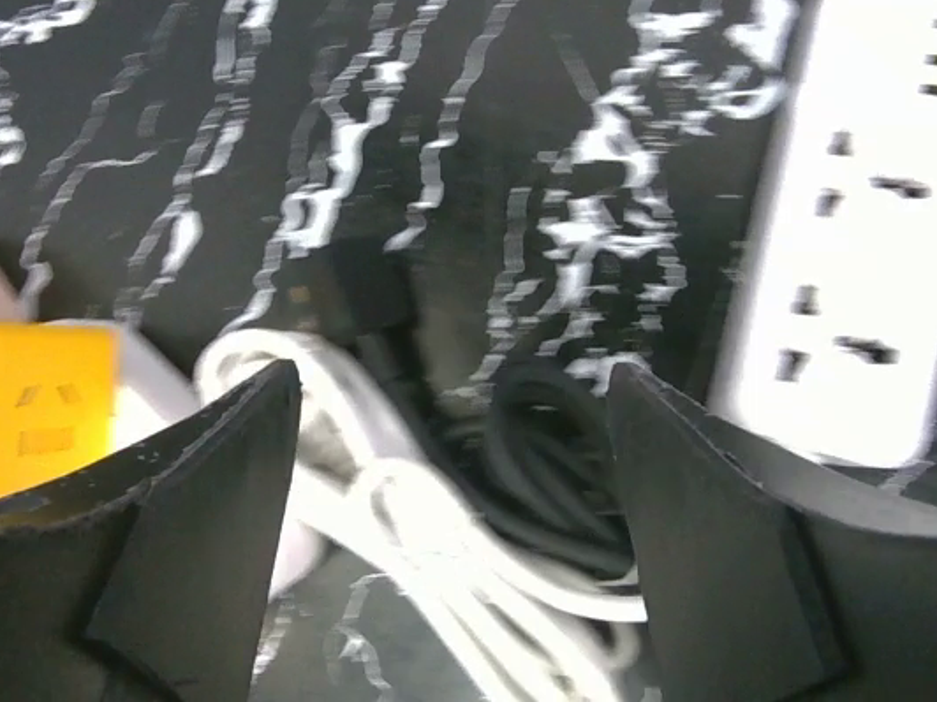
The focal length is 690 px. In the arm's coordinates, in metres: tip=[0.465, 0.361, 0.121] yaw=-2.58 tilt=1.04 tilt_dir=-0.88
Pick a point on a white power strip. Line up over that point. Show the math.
White power strip: pixel (835, 340)
Spot straight below the gripper: (505, 384)
Offset right in the image ≈ 0.095 m
Offset up in the image ≈ 0.011 m
Image right, in the arm's axes = (cos(yaw), sin(yaw)) = (cos(-2.58), sin(-2.58)) = (-0.846, -0.533)
Image up, in the arm's axes = (-sin(yaw), cos(yaw)) = (0.533, -0.846)
Move = offset right × image right + offset up × image up = 0.095 × (-0.846, -0.533) + 0.011 × (0.533, -0.846) = (-0.075, -0.060) m
Goal = tip + move = (0.465, 0.361) + (-0.075, -0.060) = (0.390, 0.301) m
Distance to move = √((-0.075)² + (-0.060)²) = 0.096 m
Lined up to begin with (within 0.02 m)? 0.096 ≥ 0.02, so no
